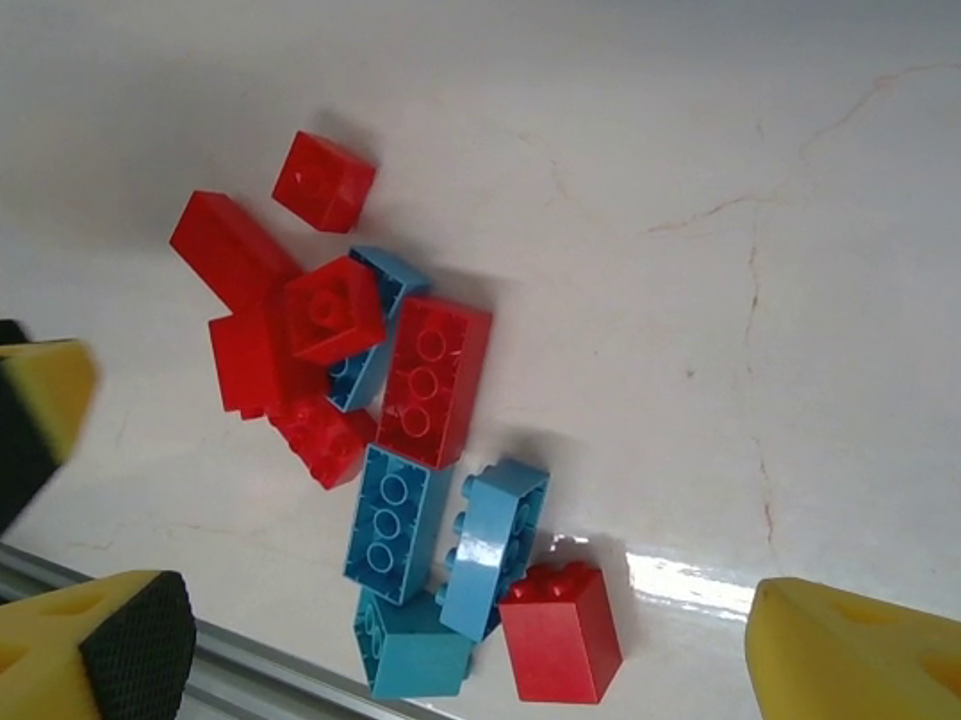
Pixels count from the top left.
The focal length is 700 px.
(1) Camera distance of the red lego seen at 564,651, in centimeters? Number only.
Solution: 25.1
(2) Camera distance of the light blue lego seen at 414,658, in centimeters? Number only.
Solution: 28.5
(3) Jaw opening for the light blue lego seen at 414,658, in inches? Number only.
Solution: 1.5
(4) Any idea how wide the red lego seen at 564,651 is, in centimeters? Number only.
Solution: 4.1
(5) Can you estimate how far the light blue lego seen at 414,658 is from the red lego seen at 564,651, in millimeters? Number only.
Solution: 68
